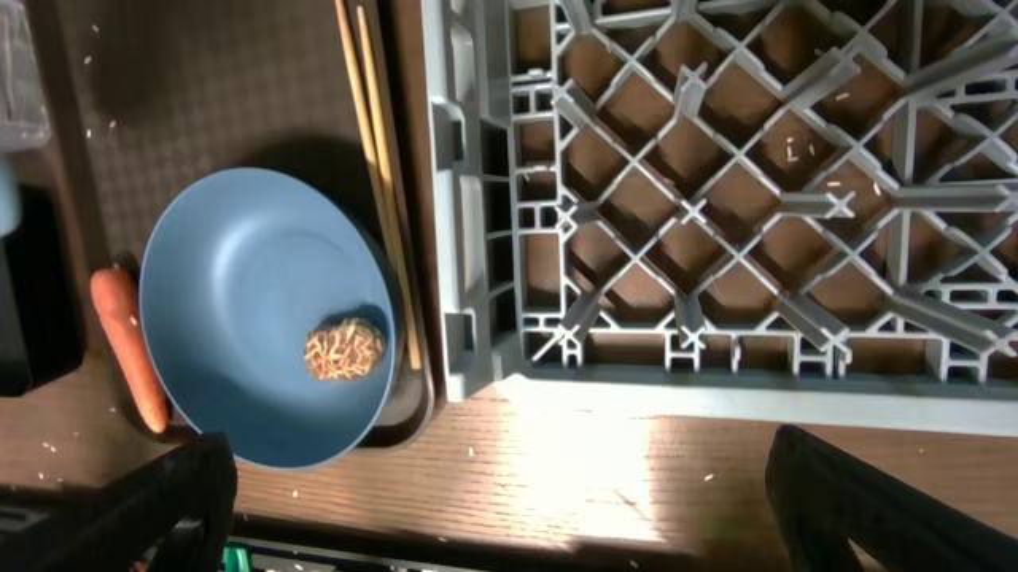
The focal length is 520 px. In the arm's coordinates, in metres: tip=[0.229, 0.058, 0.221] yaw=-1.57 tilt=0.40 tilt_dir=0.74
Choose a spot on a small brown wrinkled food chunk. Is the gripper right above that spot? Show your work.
Small brown wrinkled food chunk: pixel (344, 348)
Spot straight below the gripper: (611, 292)
Error right in the image ≈ -0.171 m
Error up in the image ≈ -0.042 m
Image right, in the arm's axes = (cos(yaw), sin(yaw)) = (cos(-1.57), sin(-1.57)) = (0.001, -1.000)
Image up, in the arm's axes = (-sin(yaw), cos(yaw)) = (1.000, 0.001)
Move = error right · image right + error up · image up = -0.171 · (0.001, -1.000) + (-0.042) · (1.000, 0.001) = (-0.042, 0.171) m
Goal = tip + move = (0.229, 0.058) + (-0.042, 0.171) = (0.187, 0.229) m
Distance to move = √((-0.042)² + 0.171²) = 0.176 m
Lined up (within 0.02 m)? 0.176 ≥ 0.02, so no
